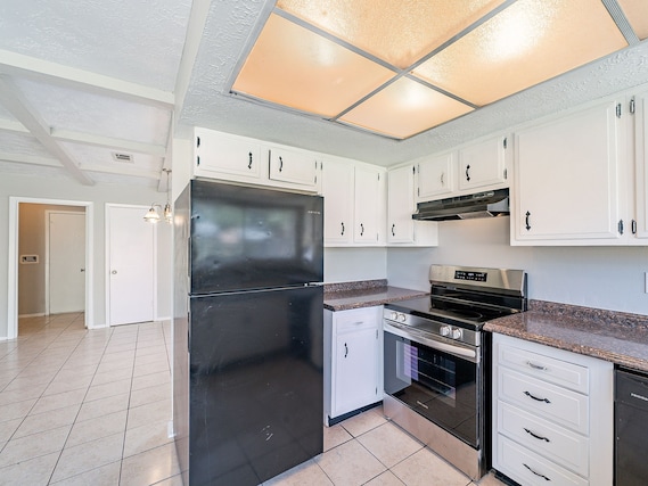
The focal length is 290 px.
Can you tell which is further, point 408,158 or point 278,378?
point 408,158

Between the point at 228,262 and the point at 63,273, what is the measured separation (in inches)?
259

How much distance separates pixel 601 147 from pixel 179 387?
2828 millimetres

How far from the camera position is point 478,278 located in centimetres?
233

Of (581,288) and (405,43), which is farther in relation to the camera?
(581,288)

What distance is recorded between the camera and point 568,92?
1496 mm

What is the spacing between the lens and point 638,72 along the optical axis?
4.27ft

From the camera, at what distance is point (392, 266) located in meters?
3.20

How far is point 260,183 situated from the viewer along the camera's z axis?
2.19 metres

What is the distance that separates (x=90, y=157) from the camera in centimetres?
371

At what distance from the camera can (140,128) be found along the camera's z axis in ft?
8.92

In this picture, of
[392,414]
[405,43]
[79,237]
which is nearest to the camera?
[405,43]

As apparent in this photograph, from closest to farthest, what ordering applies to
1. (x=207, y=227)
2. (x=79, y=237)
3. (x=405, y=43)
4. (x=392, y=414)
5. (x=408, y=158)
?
(x=405, y=43)
(x=207, y=227)
(x=392, y=414)
(x=408, y=158)
(x=79, y=237)

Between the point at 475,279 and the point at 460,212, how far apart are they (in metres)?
0.64

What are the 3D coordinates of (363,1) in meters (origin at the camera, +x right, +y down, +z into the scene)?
(0.14, -0.84, 0.99)

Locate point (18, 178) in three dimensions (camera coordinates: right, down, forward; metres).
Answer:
(-4.52, -0.96, 4.47)

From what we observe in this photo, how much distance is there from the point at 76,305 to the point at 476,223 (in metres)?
7.60

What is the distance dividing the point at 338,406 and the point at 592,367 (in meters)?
1.62

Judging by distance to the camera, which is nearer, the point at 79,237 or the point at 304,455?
the point at 304,455

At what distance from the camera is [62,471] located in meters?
1.87

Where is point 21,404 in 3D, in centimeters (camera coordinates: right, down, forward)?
(-264, 142, 264)

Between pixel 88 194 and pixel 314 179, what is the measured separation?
14.9 feet

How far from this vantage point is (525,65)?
1.29 metres
